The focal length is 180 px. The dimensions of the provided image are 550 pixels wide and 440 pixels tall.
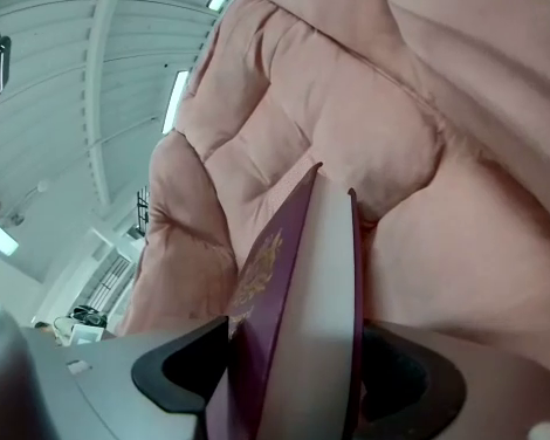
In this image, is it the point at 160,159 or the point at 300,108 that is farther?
the point at 160,159

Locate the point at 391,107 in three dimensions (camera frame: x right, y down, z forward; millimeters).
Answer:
(100, -103, 125)

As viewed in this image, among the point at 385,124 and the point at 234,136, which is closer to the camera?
the point at 385,124

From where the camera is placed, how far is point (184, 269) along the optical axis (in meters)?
0.281

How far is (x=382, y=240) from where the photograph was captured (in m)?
0.132

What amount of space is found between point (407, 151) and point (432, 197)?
0.151 feet

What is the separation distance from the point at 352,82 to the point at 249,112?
0.206 m

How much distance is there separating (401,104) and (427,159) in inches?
2.13

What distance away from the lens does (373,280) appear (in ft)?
0.404

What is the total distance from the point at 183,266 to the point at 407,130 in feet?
1.155

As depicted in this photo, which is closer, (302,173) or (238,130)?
(302,173)

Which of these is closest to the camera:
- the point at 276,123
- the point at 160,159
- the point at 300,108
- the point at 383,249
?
the point at 383,249

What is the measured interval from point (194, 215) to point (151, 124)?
153.23 inches

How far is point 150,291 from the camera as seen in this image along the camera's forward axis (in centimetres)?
24.2

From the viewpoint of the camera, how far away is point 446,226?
0.079m

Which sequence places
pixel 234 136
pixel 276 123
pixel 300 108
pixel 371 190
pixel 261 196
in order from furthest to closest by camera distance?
pixel 234 136
pixel 261 196
pixel 276 123
pixel 300 108
pixel 371 190

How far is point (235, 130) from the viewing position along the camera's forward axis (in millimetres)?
335

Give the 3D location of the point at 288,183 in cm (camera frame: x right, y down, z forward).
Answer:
(2.0, -5.6, 26.5)

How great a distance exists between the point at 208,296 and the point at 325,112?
31.2 centimetres

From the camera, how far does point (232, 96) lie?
0.291 metres

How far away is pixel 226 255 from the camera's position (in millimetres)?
330

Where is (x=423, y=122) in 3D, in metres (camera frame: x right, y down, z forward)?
(0.116, -0.082, 0.106)

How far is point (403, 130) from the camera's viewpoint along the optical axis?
0.120m
